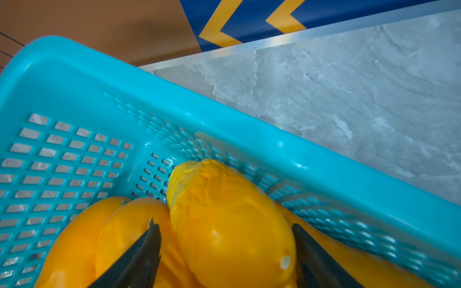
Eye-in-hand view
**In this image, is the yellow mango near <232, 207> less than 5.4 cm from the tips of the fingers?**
Yes

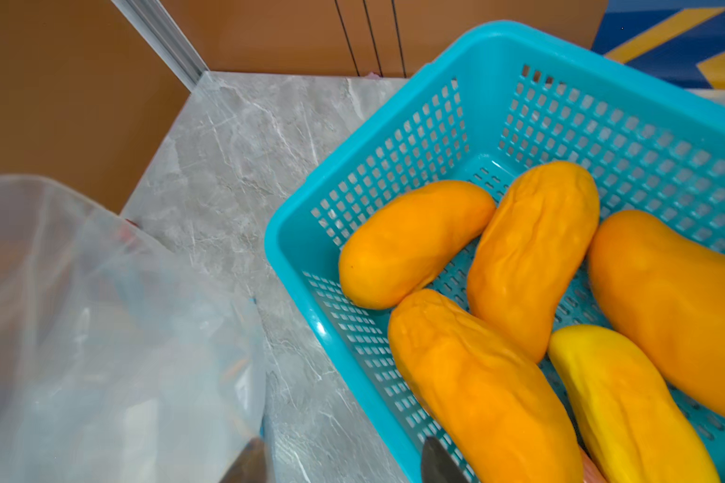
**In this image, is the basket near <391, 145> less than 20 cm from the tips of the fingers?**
No

